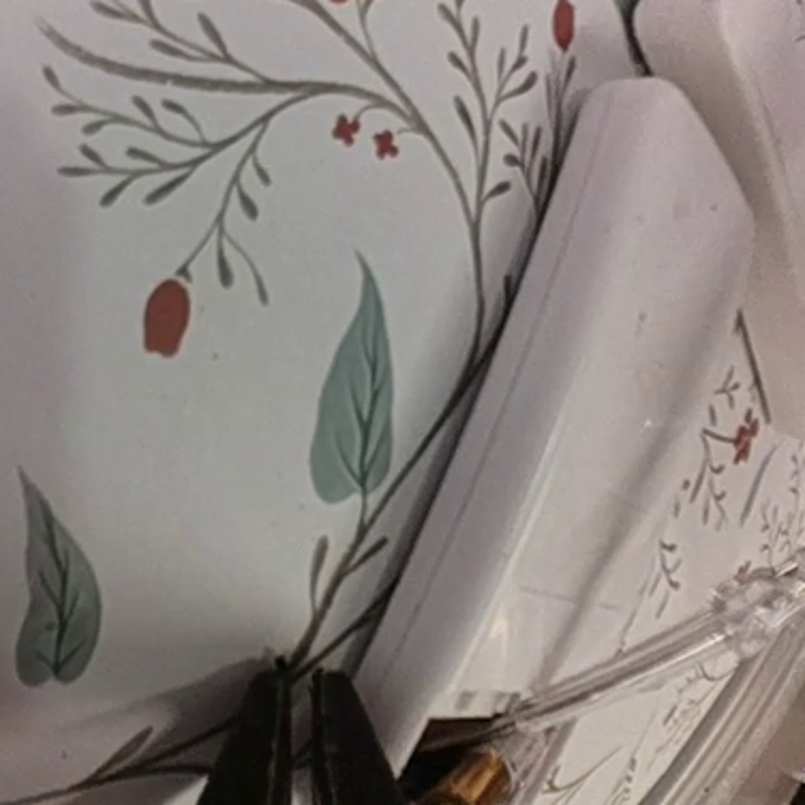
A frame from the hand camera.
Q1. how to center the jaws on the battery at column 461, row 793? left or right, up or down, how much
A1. Just 2.6 centimeters right and 2.2 centimeters down.

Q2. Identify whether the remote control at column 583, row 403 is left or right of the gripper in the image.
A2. For the remote control at column 583, row 403, it's right.

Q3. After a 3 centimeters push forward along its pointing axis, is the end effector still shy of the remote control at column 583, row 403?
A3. nope

